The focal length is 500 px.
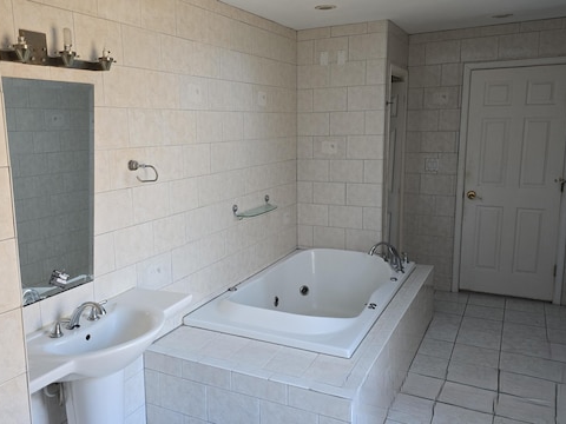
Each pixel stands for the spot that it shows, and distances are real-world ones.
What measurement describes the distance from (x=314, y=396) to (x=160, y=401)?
84 cm

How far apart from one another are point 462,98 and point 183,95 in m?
2.87

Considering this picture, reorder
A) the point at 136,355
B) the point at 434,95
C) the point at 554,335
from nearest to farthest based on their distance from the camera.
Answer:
the point at 136,355 → the point at 554,335 → the point at 434,95

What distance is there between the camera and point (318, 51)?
4.10 metres

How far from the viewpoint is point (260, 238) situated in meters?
3.82

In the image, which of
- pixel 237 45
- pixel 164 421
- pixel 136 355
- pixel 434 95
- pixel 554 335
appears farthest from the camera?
pixel 434 95

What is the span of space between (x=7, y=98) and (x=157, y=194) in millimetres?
964

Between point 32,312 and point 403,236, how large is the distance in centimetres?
377

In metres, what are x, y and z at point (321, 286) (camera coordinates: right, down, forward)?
(0.31, 0.62, 4.19)

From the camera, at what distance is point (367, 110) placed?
13.2ft

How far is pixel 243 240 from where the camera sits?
3573 mm

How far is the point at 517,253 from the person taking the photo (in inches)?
185

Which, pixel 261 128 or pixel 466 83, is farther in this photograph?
pixel 466 83

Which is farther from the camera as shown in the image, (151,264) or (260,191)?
(260,191)

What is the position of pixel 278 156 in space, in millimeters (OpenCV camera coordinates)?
(-36, -448, 4015)

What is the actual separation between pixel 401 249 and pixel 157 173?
3036 mm

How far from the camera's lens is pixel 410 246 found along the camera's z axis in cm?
504

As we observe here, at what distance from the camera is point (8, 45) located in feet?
5.88

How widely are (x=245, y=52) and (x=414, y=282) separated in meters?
2.06

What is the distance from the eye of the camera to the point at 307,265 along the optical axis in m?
4.20

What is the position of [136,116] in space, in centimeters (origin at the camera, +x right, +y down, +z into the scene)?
(-72, -47, 243)

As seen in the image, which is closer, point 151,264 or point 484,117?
point 151,264

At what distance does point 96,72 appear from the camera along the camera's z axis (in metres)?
2.17
